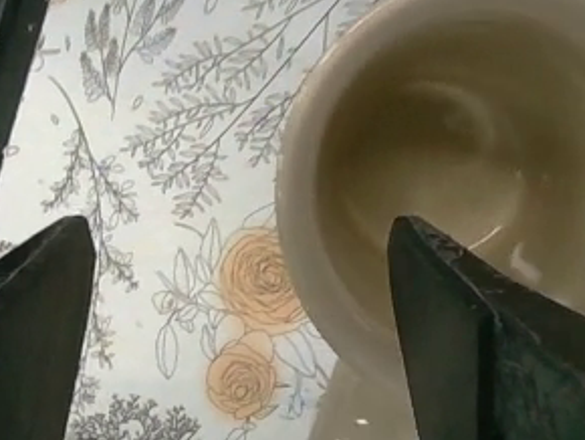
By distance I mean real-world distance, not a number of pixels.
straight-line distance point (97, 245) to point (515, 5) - 7.8 inches.
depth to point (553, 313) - 3.9 inches.
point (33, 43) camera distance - 11.8 inches.
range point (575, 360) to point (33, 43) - 10.5 inches.
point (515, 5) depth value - 6.3 inches.
